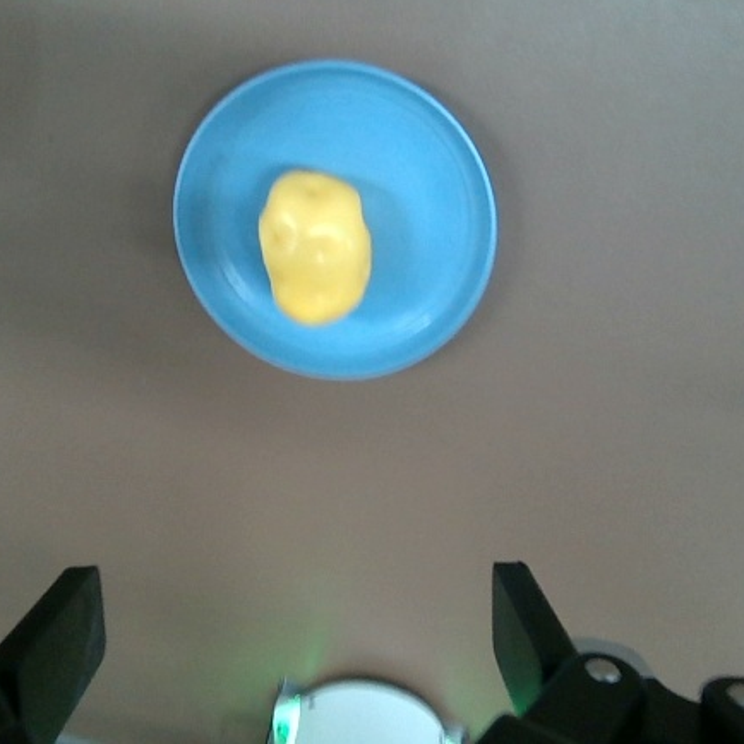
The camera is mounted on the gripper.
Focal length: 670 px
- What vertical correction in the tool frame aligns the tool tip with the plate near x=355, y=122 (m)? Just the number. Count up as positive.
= +0.157
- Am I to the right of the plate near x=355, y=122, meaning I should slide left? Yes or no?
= No.
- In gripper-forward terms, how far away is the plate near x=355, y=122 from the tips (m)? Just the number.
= 0.243
